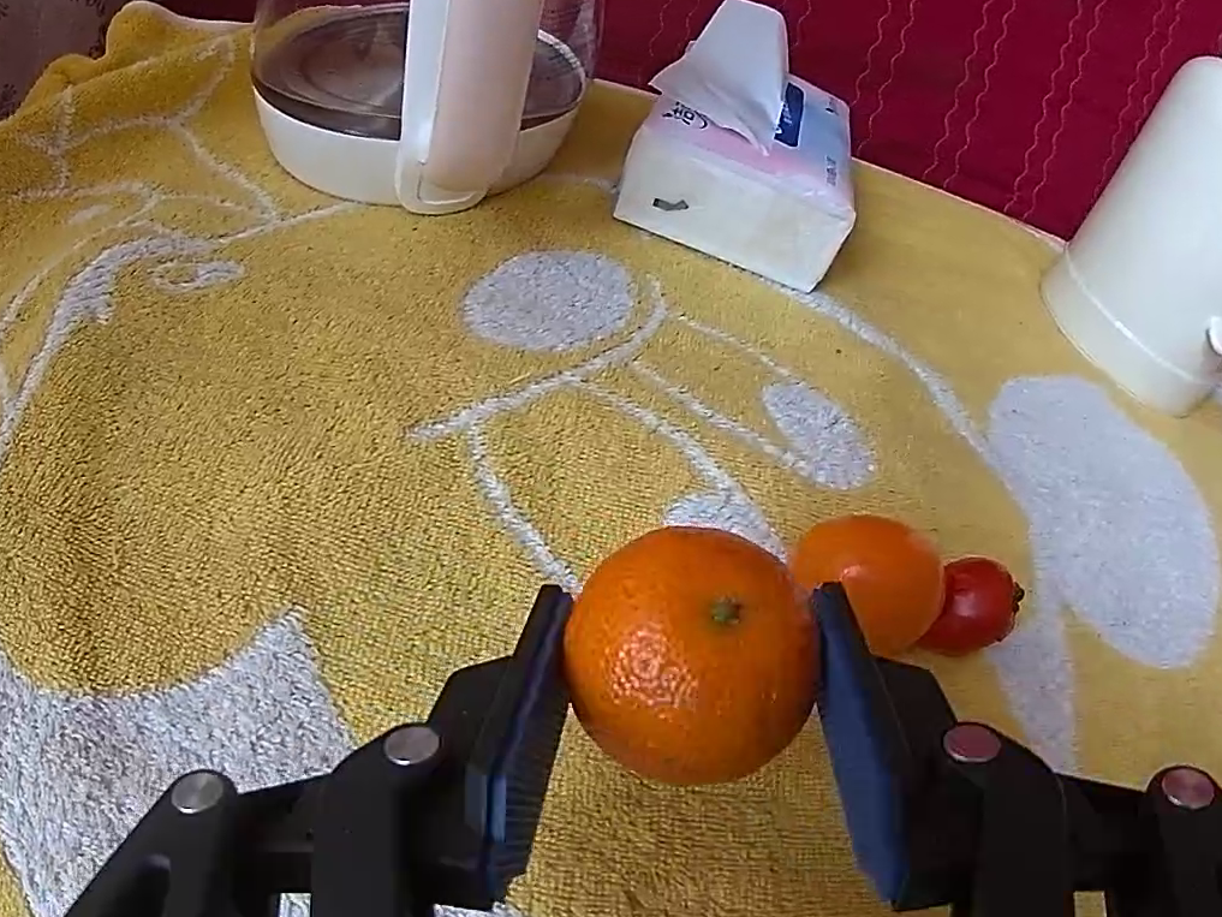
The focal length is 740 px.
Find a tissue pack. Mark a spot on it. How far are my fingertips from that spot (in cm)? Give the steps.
Where the fingertips would meet: at (689, 608), depth ≈ 13.1 cm
Tissue pack: at (768, 209), depth ≈ 28.3 cm
Ahead = object depth - fingertip depth = 28.3 - 13.1 = 15.2 cm
Right of the fingertips ≈ 3.1 cm
Down from the fingertips ≈ -11.6 cm
Straight-line distance = sqrt(ahead^2 + right^2 + down^2) = sqrt(15.2^2 + 3.1^2 + (-11.6)^2) = 19.4 cm
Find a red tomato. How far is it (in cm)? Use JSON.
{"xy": [982, 595], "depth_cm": 18.7}
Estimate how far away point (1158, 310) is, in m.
0.329
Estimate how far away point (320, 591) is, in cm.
15.3
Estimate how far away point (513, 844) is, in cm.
7.1
